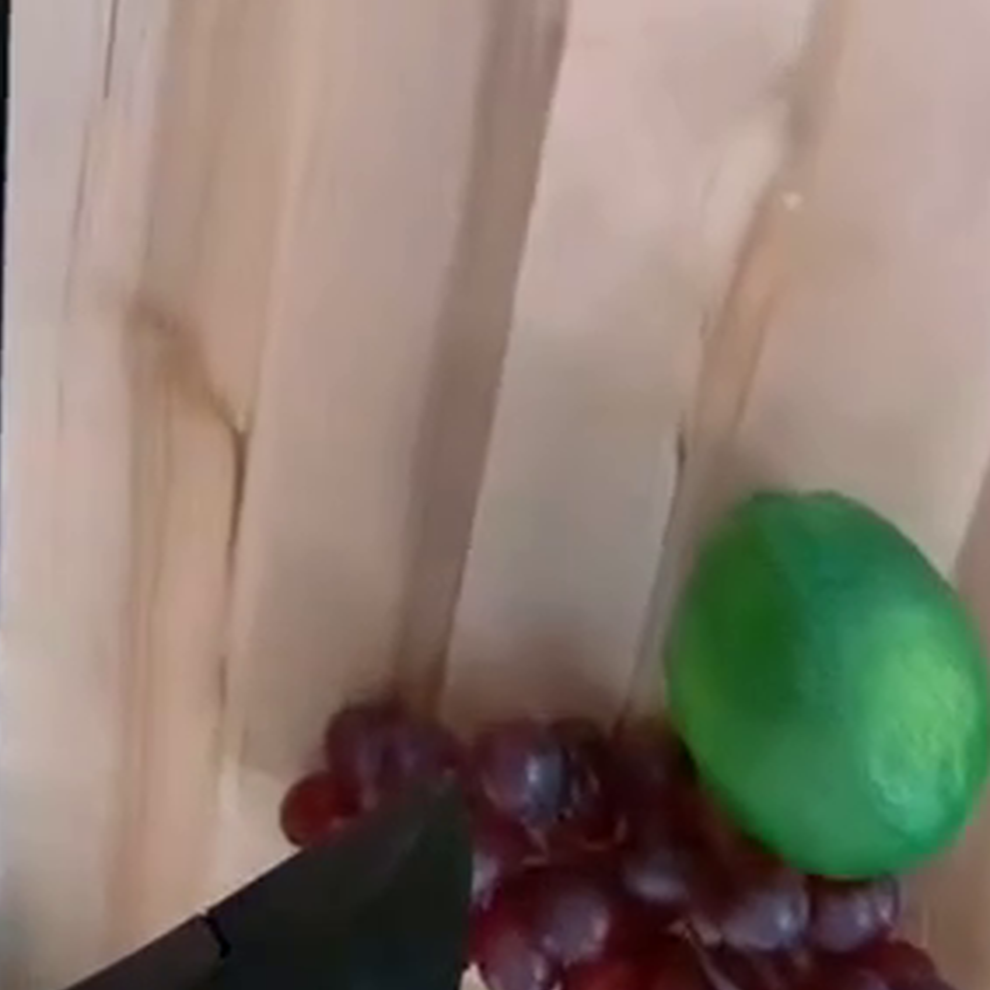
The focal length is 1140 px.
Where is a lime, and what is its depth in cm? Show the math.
Pixel: (837, 680)
Opposite edges: (687, 579), (978, 797)
Size in the image = sqrt((978 - 687)**2 + (797 - 579)**2) = 364 px
Physical size ~ 5.7 cm
Depth = focal length * physical size / size in the image = 1140 * 5.7 / 364 = 17.9 cm
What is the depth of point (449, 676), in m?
0.223
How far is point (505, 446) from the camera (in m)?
0.206
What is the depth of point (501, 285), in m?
0.196
